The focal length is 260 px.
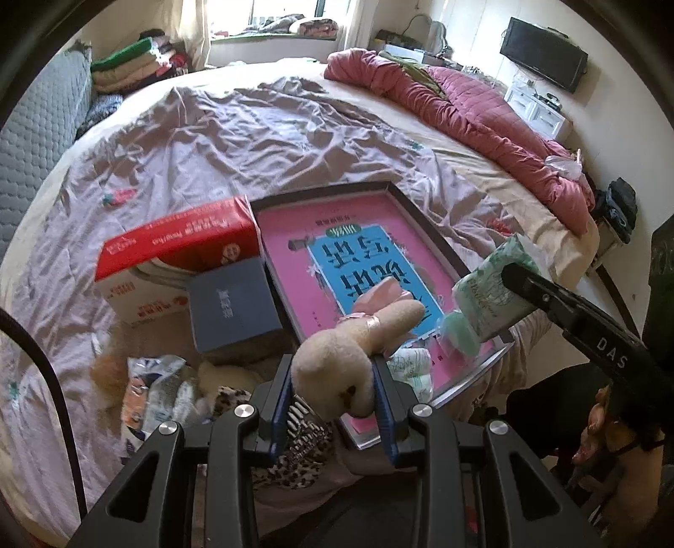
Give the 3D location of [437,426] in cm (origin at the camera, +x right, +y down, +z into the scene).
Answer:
(3.2, 4.0, 6.8)

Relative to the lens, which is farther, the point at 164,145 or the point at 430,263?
the point at 164,145

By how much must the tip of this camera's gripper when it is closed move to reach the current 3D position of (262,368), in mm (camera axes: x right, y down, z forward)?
(-68, 36, 104)

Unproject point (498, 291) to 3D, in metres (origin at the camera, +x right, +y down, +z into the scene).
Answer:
(0.118, -0.003, 0.159)

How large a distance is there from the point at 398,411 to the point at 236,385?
0.164 meters

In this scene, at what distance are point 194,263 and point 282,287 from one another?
98mm

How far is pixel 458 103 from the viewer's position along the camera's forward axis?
2.192ft

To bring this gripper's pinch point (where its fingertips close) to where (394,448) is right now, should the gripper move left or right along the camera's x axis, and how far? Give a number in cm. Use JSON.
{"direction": "right", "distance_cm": 1.9}

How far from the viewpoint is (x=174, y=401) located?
168mm

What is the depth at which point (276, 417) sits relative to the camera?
0.075 m

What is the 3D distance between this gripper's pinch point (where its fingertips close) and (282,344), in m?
0.107

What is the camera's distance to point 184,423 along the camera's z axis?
151mm

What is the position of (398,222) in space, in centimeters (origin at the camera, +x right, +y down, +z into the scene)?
(9.4, -10.5, 36.0)

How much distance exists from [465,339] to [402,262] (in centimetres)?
12.7

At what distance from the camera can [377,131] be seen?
512 mm

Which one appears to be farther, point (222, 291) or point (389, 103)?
point (389, 103)

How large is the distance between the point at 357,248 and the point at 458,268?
0.134 metres

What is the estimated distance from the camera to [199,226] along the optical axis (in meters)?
0.211

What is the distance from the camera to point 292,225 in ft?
1.050

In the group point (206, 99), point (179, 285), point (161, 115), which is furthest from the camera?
point (206, 99)

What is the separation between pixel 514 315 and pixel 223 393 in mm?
212

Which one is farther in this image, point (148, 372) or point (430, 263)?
point (430, 263)

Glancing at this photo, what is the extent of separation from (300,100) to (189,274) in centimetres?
63.9

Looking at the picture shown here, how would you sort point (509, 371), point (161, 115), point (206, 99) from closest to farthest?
point (509, 371) → point (161, 115) → point (206, 99)

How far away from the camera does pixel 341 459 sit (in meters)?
0.191

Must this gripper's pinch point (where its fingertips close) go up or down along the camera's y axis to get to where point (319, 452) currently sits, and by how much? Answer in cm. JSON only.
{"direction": "down", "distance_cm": 9.1}

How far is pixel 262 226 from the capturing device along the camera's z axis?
30.7 centimetres
